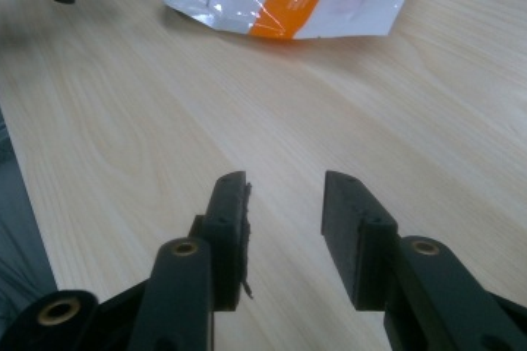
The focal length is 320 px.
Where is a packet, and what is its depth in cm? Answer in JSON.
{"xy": [270, 18], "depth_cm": 22.4}
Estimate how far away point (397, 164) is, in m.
0.164
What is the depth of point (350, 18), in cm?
21.2
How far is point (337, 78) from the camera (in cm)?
20.3
